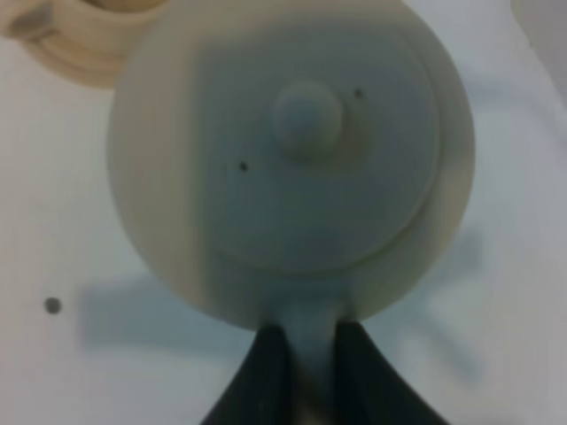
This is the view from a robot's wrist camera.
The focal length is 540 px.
Where in the image do you see the teacup, and how far from the camera (in metres)? If it isn't there, say "N/A".
=> (84, 35), 0.20 metres
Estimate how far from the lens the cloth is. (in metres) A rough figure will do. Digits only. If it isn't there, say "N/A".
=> N/A
